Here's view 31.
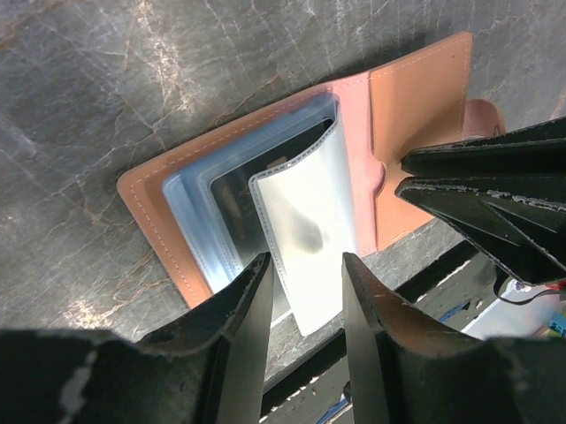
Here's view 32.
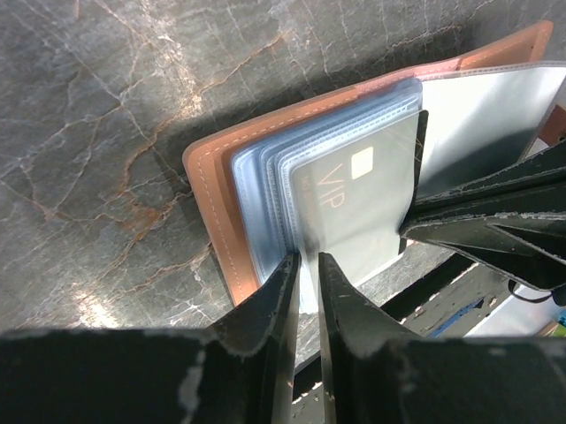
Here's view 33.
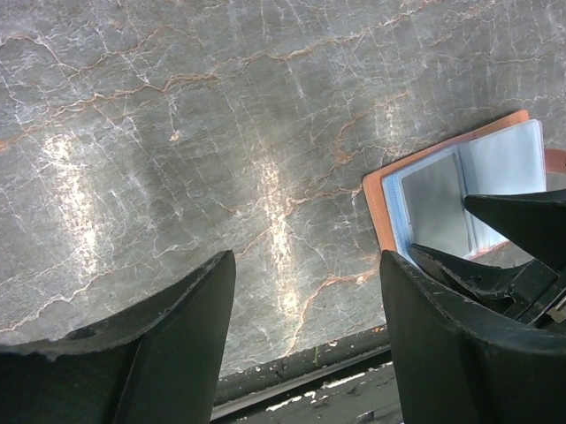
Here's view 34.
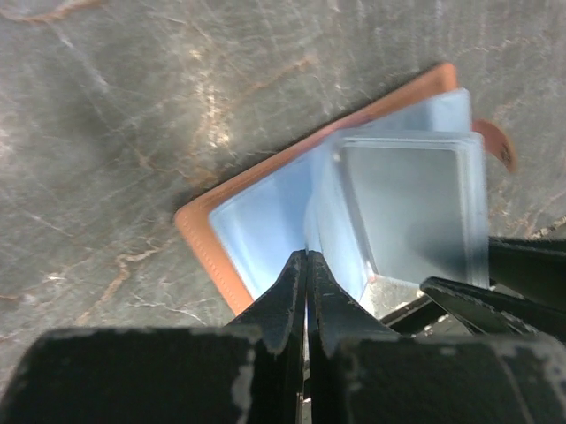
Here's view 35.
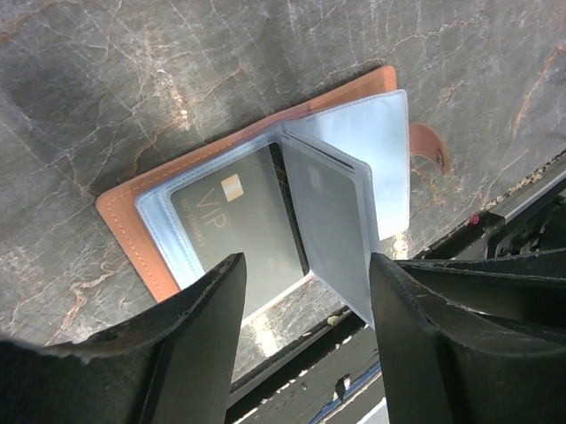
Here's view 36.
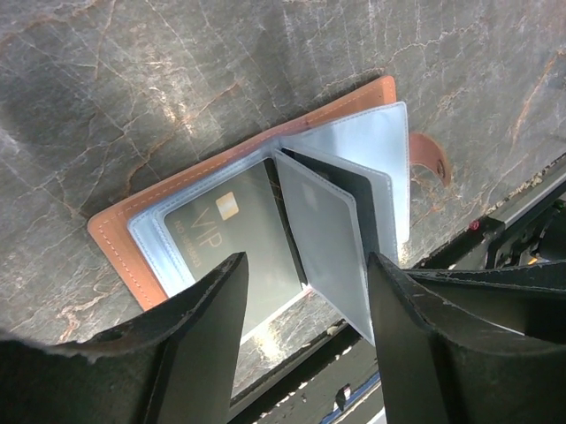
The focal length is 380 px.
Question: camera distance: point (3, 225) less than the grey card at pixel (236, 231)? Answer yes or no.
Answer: yes

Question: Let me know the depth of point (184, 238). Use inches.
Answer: about 6.4 inches

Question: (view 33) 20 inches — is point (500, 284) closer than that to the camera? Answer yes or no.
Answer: yes

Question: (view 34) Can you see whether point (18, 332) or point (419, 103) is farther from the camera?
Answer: point (419, 103)

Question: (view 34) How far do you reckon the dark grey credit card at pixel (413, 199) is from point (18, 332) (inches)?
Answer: about 6.6 inches

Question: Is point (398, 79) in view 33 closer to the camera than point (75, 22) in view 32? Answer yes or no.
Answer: no

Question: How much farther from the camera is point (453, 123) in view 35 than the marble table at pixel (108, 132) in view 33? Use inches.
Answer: 1.7 inches

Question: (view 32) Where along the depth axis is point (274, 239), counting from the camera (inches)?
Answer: about 5.3 inches

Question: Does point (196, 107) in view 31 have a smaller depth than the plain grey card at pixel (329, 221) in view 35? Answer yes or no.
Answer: yes

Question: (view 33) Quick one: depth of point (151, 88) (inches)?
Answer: about 8.4 inches

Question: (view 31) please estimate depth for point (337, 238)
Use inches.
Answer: about 6.6 inches

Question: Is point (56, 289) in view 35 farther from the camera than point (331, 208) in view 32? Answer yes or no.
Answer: yes

